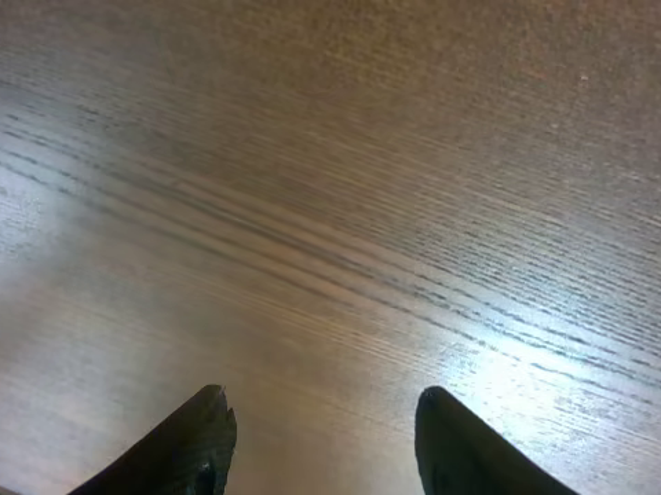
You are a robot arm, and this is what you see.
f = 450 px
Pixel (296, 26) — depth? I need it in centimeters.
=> 16.6 cm
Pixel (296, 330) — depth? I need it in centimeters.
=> 23.0 cm
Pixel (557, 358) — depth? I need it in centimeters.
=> 20.7 cm
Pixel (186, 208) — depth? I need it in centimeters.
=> 21.0 cm
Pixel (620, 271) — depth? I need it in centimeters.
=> 18.4 cm
